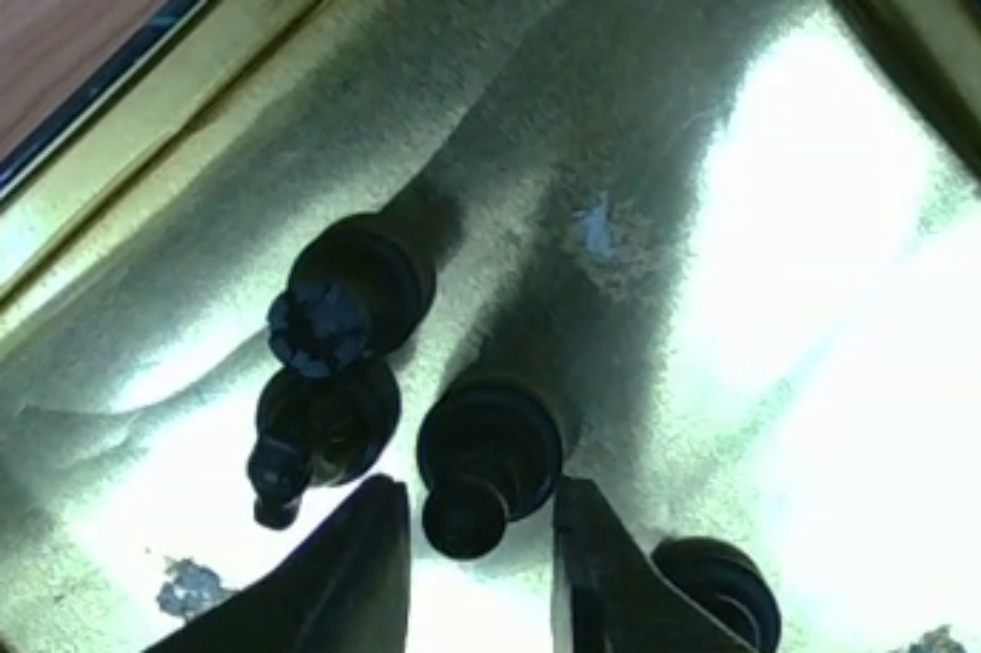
Operator: In this picture, how far from the camera is the gold tray at (603, 21) in mm? Digits only.
Robot: 155
Operator: In this picture, how far from the camera is the black pawn at (491, 443) in mm? Digits only.
Robot: 158
Operator: Exceeds 10 millimetres in width: the black pawn at (491, 443)? (yes/no)
Robot: yes
Operator: What distance separates the black pawn at (491, 443) from the gold tray at (603, 21) in mm? Digits only.
Robot: 55
